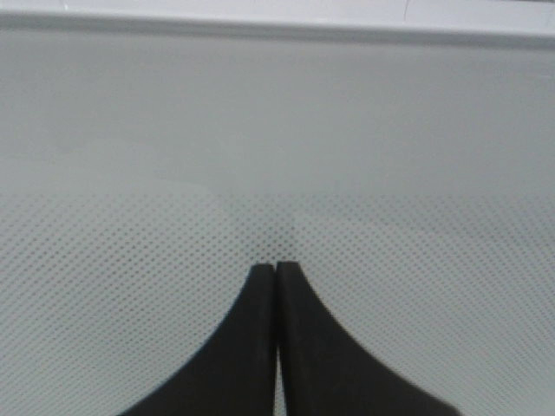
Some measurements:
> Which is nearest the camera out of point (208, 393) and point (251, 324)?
point (208, 393)
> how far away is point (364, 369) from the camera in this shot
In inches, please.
2.7 inches
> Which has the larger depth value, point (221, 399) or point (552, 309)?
point (552, 309)
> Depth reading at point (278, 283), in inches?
4.1 inches
